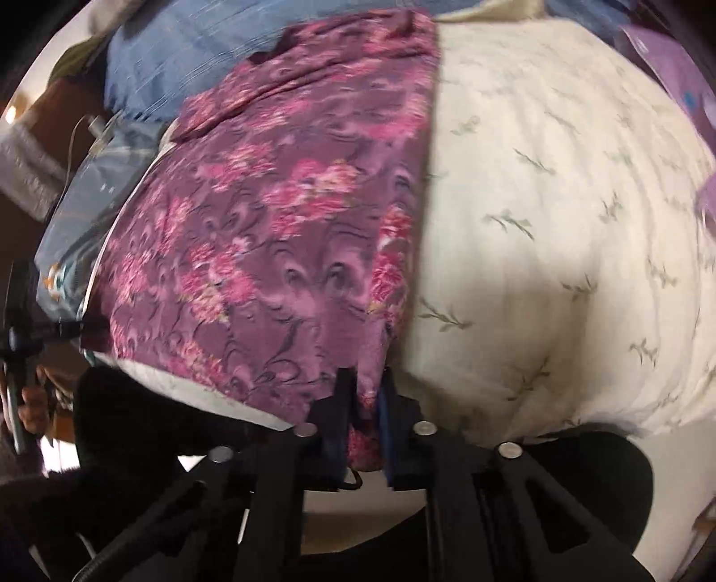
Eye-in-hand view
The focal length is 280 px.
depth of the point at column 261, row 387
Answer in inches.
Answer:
5.2 inches.
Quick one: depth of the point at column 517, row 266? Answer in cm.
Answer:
10.6 centimeters.
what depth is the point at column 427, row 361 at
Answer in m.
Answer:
0.118 meters.
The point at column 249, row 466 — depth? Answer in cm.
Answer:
6.5 centimeters.
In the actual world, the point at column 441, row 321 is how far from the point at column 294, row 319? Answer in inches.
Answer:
2.7 inches.
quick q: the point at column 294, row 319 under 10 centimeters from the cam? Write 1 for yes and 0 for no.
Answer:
0
